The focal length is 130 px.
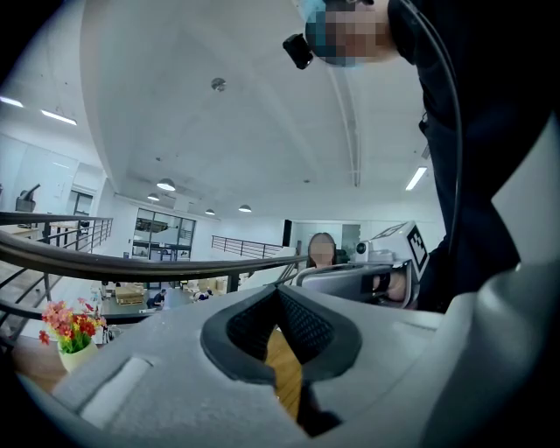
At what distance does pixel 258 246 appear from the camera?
6.64m

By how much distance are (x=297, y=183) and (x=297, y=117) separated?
279.3 centimetres

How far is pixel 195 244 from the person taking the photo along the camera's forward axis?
7117 mm

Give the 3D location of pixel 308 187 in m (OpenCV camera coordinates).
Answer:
(1.262, -1.399, 5.212)

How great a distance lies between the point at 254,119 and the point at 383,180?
14.774 feet

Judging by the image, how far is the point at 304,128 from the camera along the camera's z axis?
8.262 feet

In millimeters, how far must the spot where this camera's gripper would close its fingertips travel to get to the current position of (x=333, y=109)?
3043

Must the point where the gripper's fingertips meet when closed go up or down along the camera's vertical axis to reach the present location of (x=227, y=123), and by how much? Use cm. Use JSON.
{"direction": "up", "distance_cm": 221.4}

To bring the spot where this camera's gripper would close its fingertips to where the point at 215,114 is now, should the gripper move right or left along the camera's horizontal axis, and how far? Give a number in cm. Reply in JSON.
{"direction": "left", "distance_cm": 127.9}

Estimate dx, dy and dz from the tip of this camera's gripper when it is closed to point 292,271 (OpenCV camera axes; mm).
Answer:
(595, 1918, 4912)

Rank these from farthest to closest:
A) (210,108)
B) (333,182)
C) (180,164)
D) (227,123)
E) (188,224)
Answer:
(188,224)
(333,182)
(180,164)
(227,123)
(210,108)

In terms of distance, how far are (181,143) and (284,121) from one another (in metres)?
2.74

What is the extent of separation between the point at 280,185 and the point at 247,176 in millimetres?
1391

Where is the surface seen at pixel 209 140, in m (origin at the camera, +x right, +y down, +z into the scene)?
(-1.722, -2.076, 2.835)

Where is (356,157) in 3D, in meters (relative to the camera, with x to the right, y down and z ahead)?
(2.109, -1.711, 3.020)

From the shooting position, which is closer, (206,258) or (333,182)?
(333,182)

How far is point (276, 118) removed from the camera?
2326mm

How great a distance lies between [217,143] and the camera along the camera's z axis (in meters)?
2.97

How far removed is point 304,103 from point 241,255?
6822mm

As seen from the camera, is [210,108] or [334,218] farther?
[334,218]

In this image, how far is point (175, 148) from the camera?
2888mm

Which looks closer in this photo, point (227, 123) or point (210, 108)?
point (210, 108)

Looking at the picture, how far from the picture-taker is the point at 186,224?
23.152 ft

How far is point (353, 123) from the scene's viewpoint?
2.04 m

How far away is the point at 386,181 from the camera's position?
149.47 inches

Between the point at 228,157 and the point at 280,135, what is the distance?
168.9 cm

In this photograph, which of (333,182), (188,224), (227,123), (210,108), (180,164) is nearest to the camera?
(210,108)
